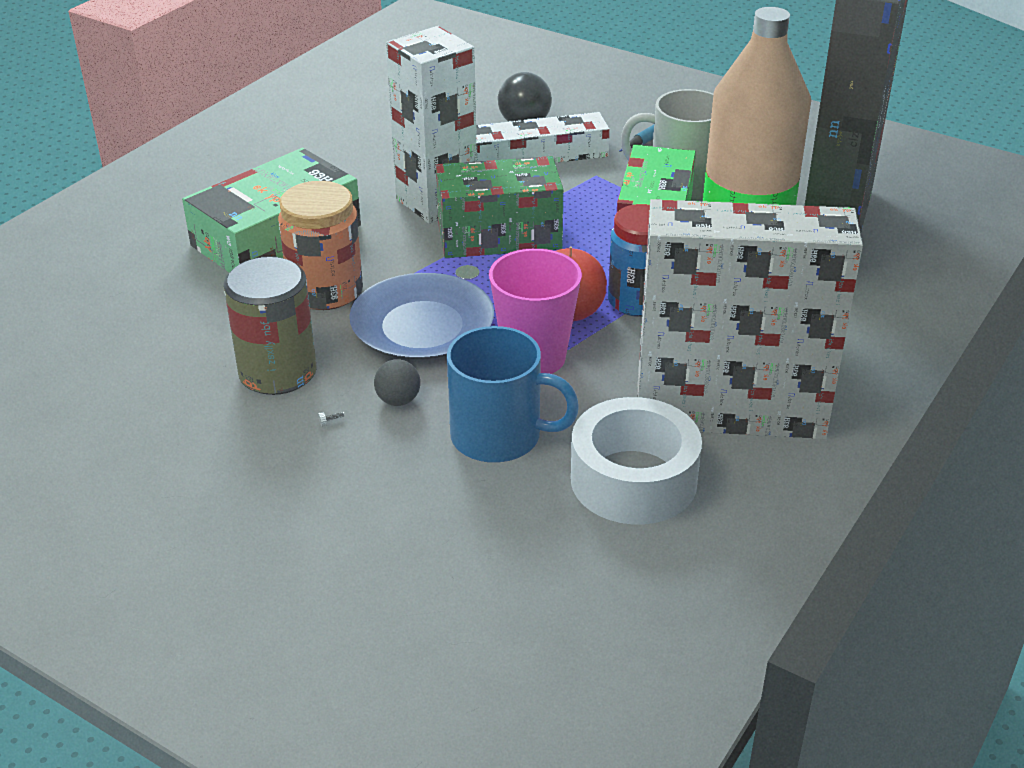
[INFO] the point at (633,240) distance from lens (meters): 1.3
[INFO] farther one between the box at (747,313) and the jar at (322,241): jar
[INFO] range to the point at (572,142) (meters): 1.6
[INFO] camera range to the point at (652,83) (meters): 1.8
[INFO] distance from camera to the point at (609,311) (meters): 1.4
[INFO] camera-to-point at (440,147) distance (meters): 1.4
